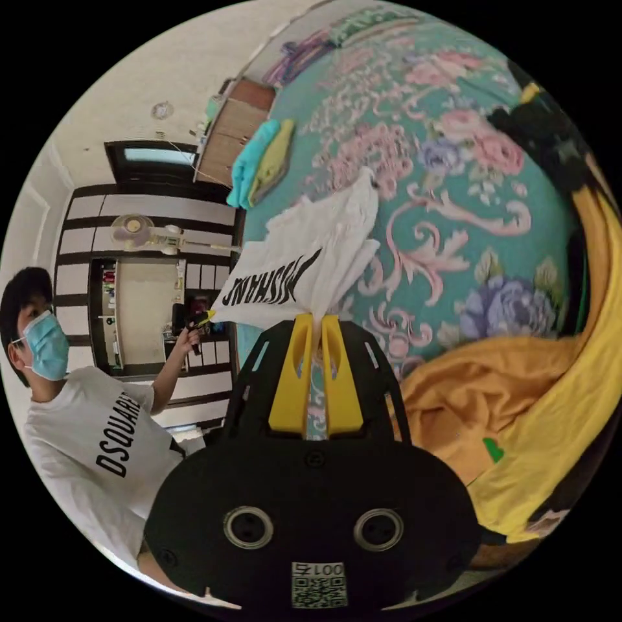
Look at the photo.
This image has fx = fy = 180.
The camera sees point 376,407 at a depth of 6.3 cm.
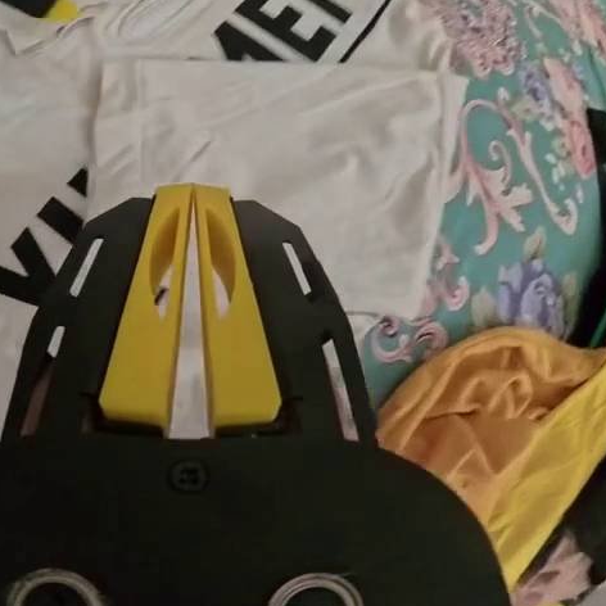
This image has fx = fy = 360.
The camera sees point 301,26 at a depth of 25.4 cm.
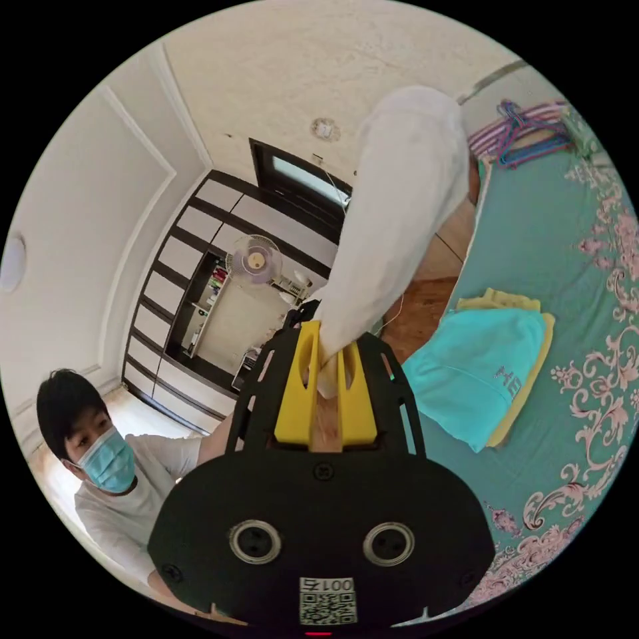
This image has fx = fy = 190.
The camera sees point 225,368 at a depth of 272.6 cm.
